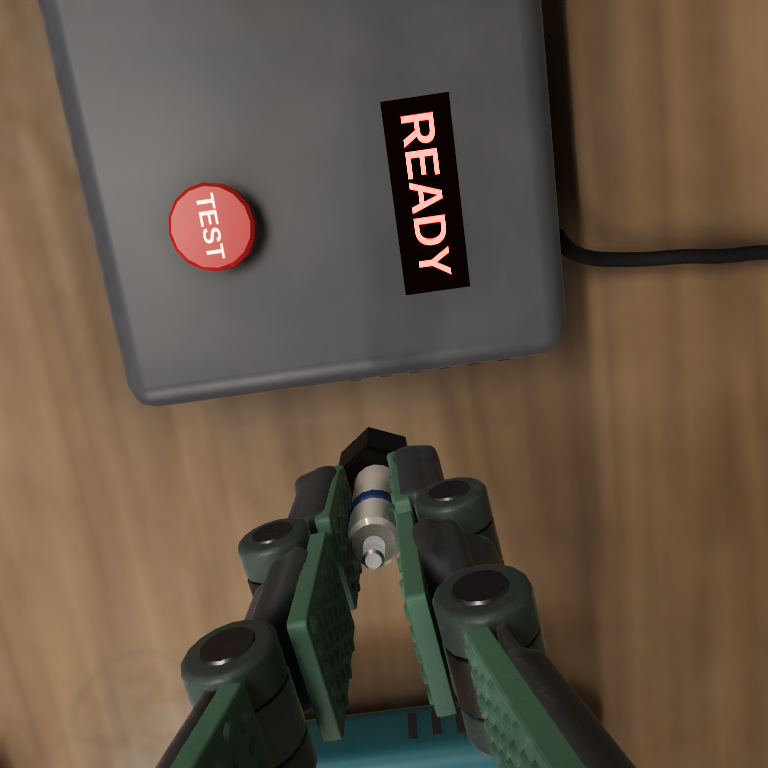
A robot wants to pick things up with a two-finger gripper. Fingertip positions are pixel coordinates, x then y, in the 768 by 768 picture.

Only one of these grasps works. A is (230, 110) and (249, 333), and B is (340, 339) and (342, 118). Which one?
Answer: A

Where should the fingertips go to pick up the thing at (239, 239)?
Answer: [[210, 149], [222, 301]]

